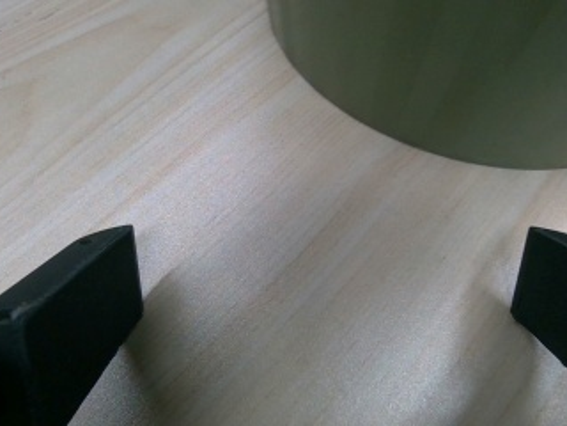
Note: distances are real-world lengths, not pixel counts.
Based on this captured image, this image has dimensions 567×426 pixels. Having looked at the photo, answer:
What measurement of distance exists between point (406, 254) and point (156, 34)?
11.9cm

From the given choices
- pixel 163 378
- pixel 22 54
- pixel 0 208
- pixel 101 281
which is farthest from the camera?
pixel 22 54

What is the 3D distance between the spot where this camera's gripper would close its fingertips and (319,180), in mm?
17

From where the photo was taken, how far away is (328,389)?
89 mm

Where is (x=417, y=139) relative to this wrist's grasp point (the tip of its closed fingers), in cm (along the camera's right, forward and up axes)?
(2.9, 0.3, 3.0)

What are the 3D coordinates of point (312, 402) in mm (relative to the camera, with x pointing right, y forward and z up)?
(7, 88, -44)

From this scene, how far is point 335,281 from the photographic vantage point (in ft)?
0.33

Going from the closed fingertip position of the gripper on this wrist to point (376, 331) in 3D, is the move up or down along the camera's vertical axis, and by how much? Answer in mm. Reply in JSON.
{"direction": "down", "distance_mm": 22}

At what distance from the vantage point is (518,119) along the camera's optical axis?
0.10 meters

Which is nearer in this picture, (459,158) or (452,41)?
(452,41)

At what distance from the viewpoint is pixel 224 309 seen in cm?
9.8

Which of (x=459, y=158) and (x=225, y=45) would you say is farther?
(x=225, y=45)

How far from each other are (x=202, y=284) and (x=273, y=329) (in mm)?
22

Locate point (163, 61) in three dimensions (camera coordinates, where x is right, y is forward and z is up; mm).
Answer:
(-43, 138, 54)

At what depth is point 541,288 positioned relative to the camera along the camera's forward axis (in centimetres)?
7.9

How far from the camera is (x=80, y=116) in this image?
127 millimetres

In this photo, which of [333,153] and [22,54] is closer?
[333,153]

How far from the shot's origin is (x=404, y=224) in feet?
0.35

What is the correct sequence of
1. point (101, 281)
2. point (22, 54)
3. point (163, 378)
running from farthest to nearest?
point (22, 54)
point (163, 378)
point (101, 281)

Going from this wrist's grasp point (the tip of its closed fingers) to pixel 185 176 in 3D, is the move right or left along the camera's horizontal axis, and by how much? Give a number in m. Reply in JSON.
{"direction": "left", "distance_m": 0.042}

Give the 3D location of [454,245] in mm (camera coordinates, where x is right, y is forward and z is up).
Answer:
(47, 105, -9)

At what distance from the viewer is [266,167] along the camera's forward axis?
0.384 feet

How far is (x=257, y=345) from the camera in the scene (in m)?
0.09

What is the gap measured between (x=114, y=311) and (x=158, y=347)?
0.03m

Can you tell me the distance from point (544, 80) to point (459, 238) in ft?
0.14

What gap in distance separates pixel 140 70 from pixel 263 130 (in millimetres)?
51

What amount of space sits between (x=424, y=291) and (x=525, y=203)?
0.04 meters
